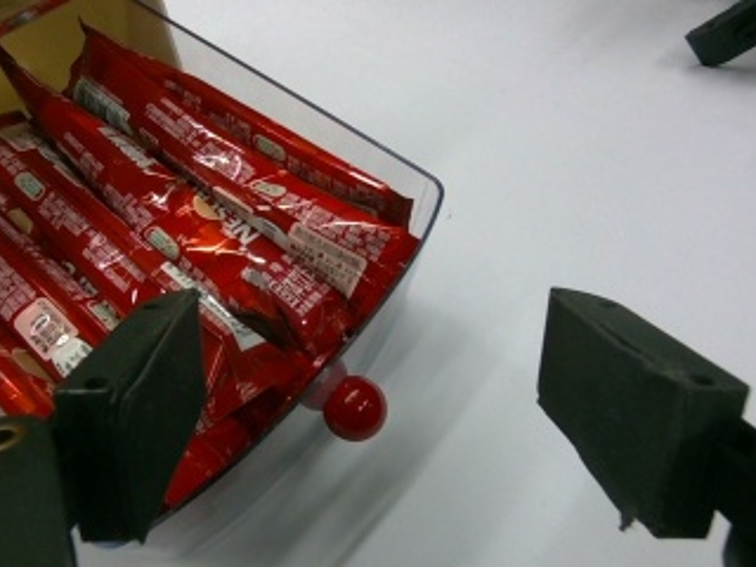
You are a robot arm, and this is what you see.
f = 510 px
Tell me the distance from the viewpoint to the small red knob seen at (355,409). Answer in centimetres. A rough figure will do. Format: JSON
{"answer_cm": 13}

